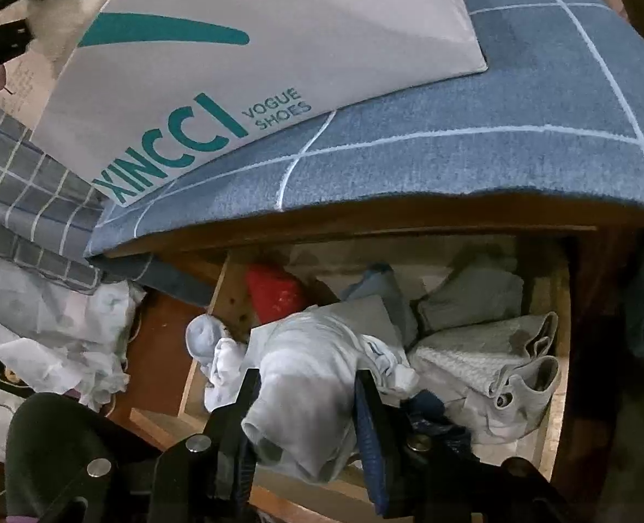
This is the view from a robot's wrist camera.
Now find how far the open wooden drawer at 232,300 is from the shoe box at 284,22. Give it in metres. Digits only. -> 0.339
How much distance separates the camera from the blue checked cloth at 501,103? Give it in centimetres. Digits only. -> 9.7
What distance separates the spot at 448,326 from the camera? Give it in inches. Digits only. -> 10.2
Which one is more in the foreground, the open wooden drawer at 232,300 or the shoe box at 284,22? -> shoe box
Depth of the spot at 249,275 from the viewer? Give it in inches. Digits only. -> 15.6
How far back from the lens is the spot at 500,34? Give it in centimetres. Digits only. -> 11.9
